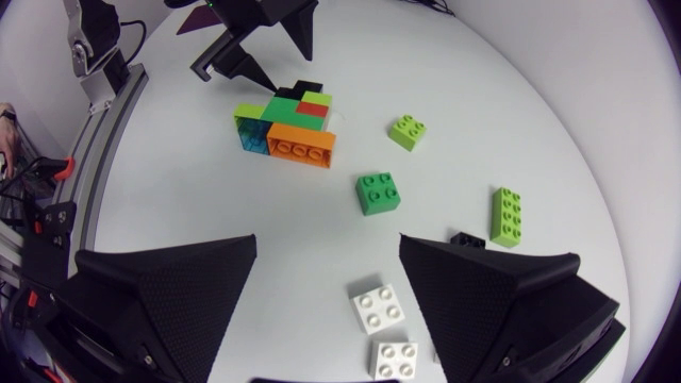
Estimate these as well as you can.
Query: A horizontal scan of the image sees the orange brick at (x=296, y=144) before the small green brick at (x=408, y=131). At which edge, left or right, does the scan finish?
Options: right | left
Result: right
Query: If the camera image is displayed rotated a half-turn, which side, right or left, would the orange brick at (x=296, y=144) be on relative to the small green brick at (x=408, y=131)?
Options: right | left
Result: right
